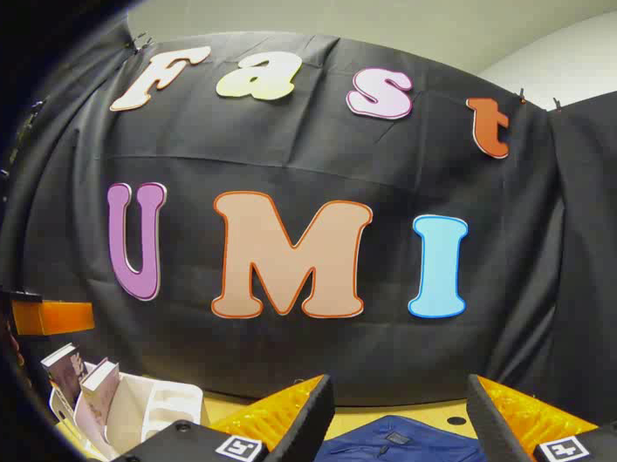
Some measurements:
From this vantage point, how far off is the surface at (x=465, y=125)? About 76.5cm.
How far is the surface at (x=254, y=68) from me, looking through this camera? About 73.5cm.
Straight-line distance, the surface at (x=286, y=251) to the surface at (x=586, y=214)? About 101.6cm.
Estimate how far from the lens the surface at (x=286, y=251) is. About 66.0cm.
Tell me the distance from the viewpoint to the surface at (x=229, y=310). About 64.1cm.
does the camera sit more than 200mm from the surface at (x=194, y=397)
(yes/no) Yes.
